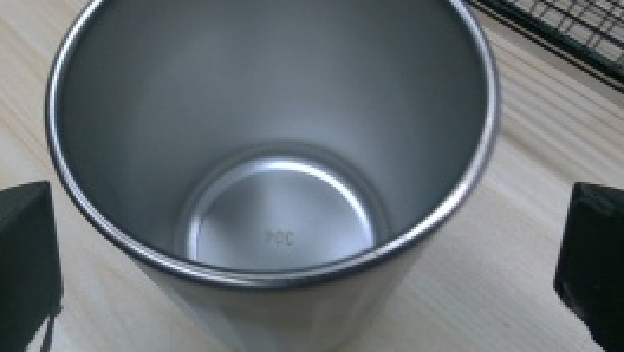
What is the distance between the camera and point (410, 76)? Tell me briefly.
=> The depth is 133 millimeters.
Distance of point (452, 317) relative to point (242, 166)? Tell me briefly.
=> 87 millimeters or so.
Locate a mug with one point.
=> (270, 128)
